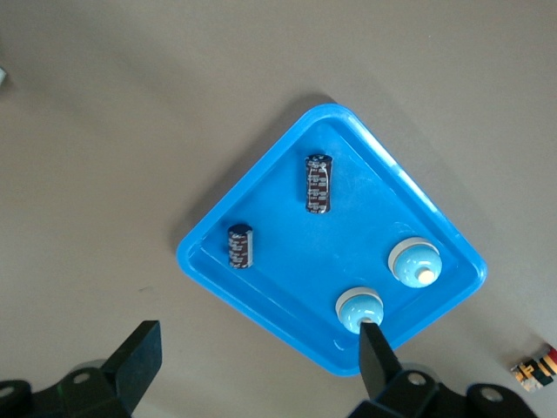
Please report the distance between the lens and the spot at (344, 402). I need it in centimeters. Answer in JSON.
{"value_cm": 57.0}
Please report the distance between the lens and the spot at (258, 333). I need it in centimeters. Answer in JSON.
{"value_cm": 48.9}
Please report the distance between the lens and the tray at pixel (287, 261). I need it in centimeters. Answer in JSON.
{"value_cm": 43.8}
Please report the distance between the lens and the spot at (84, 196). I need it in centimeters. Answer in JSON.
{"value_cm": 38.3}
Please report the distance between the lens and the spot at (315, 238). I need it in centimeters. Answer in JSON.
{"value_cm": 42.6}
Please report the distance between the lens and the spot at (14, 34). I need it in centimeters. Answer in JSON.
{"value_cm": 31.1}
